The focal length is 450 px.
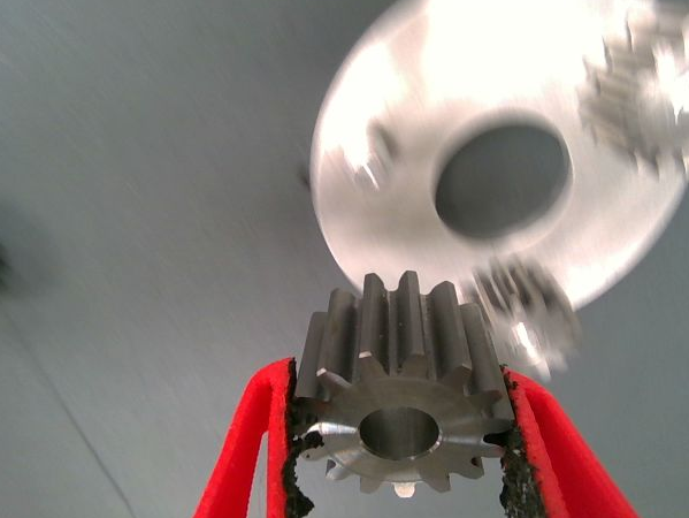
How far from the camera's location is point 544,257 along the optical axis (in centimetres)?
18.6

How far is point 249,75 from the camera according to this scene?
6.02 inches

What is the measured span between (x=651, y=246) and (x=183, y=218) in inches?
7.71

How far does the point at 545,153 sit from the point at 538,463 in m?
0.129

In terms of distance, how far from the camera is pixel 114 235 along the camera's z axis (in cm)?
18.4

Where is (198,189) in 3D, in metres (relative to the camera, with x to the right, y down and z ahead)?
(-0.056, -0.027, 0.174)

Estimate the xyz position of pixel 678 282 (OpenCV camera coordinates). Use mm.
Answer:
(151, 11, 199)

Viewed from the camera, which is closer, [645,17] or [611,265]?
[645,17]

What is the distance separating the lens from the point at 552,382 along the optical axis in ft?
0.761

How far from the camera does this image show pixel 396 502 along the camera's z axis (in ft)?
0.960

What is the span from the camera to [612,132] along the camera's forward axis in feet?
0.451

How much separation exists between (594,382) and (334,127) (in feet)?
0.626

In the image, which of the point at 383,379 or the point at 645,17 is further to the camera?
the point at 645,17

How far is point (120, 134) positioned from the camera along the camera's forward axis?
162 mm

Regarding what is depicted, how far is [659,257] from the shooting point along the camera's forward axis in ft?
0.629

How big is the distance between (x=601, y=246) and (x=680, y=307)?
0.064 meters

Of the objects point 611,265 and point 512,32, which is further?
point 611,265

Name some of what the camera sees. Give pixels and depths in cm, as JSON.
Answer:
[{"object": "short peg", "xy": [366, 168], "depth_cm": 16.3}, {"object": "plate", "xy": [402, 128], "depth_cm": 15.8}, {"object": "smaller gear", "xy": [404, 398], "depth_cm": 7.8}]
